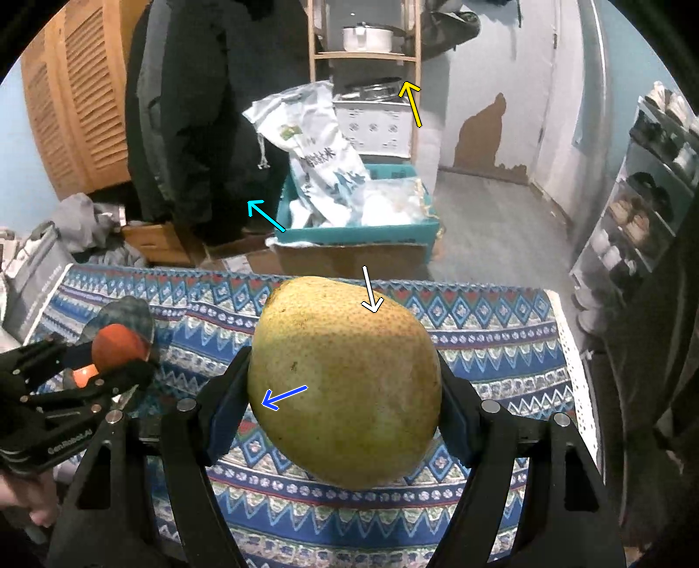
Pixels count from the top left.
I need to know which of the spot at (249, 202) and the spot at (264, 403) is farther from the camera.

It would be the spot at (249, 202).

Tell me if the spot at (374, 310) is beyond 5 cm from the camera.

Yes

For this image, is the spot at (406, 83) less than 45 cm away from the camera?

No

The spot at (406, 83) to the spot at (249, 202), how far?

I get 60.3 cm.

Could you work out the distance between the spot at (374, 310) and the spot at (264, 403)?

approx 5.0 cm

